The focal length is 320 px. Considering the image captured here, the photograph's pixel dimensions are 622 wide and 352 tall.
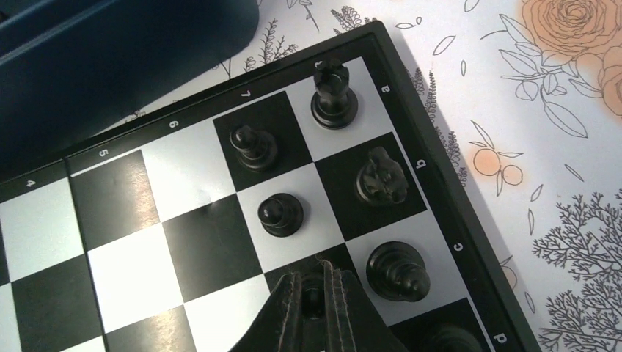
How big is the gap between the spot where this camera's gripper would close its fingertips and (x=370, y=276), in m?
0.020

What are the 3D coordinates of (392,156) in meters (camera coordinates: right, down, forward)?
(0.030, -0.008, 0.116)

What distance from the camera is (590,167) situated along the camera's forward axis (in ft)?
0.409

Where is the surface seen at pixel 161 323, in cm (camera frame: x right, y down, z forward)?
(-5.5, 5.3, 11.4)

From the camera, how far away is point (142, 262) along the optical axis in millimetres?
119

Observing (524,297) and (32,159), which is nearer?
(524,297)

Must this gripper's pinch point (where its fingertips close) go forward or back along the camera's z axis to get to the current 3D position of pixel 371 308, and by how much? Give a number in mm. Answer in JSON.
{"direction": "back", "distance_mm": 26}

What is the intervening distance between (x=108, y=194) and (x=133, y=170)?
14 millimetres

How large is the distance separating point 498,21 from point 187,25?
13.2 centimetres

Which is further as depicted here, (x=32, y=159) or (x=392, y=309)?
(x=32, y=159)

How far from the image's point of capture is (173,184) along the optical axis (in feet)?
0.403

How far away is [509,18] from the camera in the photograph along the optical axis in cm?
13.8

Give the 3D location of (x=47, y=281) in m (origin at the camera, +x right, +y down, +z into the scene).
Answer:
(-0.103, 0.040, 0.121)

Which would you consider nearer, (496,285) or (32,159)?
(496,285)

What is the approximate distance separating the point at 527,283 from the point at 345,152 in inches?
3.39

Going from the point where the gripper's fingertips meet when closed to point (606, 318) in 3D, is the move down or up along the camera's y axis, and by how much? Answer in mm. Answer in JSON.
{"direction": "down", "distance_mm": 18}

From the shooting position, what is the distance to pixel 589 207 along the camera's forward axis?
122mm

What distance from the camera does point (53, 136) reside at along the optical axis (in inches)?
5.32

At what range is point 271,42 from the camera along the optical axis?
0.484 ft

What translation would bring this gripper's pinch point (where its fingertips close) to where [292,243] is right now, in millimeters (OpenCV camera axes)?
(-9, -11, 19)

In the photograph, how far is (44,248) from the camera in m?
0.123

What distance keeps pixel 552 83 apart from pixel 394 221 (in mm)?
93

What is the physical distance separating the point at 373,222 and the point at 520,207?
0.205 feet

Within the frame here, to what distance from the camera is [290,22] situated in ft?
0.486

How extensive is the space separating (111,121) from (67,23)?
57 millimetres
